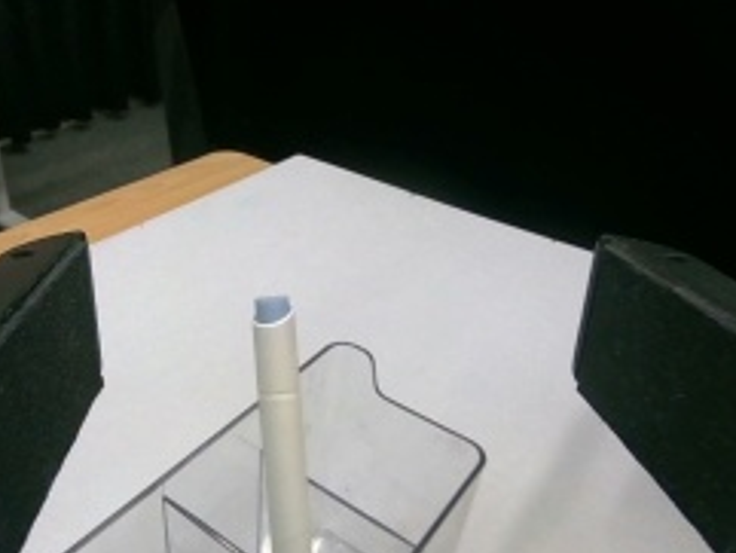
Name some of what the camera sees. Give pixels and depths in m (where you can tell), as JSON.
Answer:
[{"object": "pen", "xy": [282, 447], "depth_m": 0.198}, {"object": "box", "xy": [255, 545]}]

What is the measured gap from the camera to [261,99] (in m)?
1.263

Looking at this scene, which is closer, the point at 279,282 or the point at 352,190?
the point at 279,282

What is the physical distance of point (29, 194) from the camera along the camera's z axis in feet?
6.400

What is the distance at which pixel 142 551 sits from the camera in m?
0.164

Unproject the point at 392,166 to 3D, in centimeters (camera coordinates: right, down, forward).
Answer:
(3.6, -17.8, 109.7)

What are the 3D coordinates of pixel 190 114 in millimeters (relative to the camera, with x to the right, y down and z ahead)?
(-402, -366, 1478)

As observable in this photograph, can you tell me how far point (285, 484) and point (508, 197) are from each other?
847mm

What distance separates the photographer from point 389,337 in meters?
0.412

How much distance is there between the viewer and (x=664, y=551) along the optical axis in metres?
0.298

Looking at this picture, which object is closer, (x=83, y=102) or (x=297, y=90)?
(x=297, y=90)

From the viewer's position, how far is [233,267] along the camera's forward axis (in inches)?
18.18

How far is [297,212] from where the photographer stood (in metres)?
0.542

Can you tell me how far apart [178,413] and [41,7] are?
228.1 centimetres

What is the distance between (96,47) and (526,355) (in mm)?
2408

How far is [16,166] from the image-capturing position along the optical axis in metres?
2.113

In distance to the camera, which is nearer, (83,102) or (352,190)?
(352,190)

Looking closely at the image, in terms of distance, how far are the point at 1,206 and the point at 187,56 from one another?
75.7 centimetres
